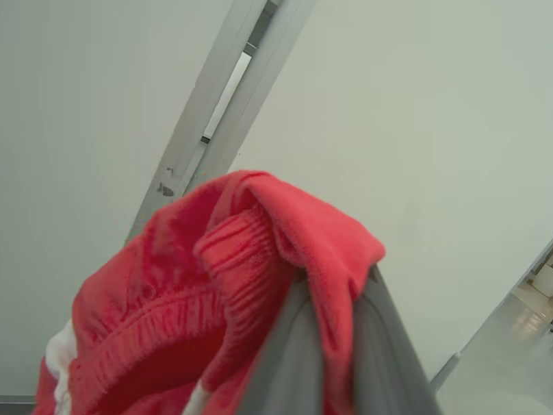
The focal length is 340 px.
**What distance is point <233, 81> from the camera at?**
432 mm.

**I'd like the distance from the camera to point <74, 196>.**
443 mm.

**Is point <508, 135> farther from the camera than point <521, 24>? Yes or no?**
Yes.

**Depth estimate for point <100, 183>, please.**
445 mm.

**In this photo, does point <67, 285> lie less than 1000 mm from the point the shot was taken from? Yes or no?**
Yes.

